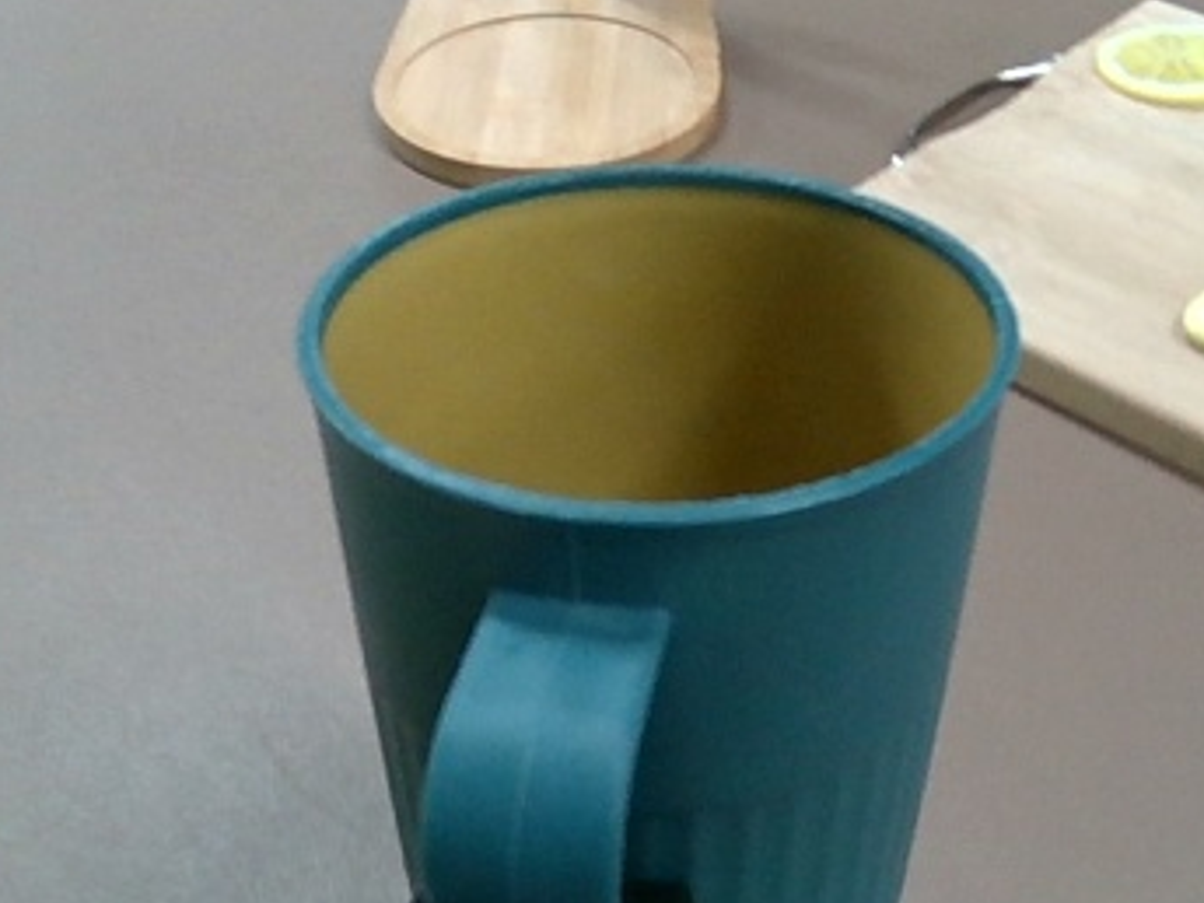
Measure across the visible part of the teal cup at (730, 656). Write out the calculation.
Physical span ≈ 6.7 cm
Opposite edges: (380, 729), (956, 610)
Apparent span = √((956 - 380)² + (729 - 610)²) = 588 px
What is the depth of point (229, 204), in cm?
49.5
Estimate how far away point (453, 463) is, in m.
0.186
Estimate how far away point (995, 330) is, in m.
0.149
